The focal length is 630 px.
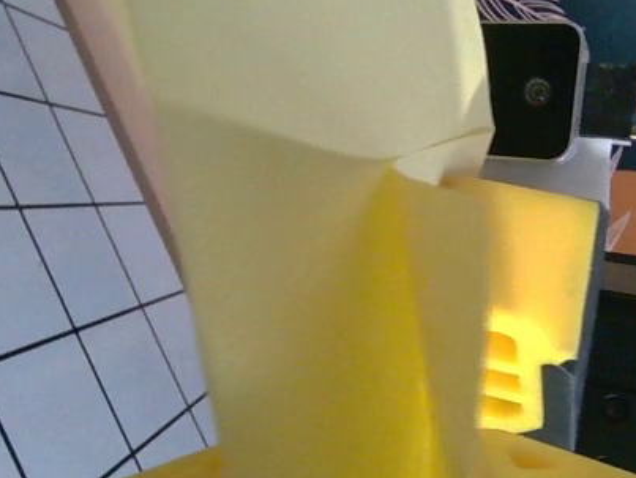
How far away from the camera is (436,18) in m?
0.109

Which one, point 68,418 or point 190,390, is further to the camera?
point 190,390

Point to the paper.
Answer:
(310, 212)

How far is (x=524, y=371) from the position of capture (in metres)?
0.117

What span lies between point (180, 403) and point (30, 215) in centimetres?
20.2

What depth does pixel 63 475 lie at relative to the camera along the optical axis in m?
0.403

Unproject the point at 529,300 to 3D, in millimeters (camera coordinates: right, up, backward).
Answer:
(37, -11, -108)

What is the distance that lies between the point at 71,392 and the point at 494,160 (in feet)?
1.187

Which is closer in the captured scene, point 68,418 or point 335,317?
point 335,317

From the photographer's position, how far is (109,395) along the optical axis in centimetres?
47.8

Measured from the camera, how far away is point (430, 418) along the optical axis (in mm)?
86

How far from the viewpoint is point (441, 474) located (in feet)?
0.274

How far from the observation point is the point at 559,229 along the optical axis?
113mm

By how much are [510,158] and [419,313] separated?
0.112m

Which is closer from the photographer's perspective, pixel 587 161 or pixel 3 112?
pixel 587 161

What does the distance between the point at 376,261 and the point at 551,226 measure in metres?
0.046

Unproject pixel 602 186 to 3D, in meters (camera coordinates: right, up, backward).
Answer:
(0.088, 0.016, -0.185)

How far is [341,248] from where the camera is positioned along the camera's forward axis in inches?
3.11
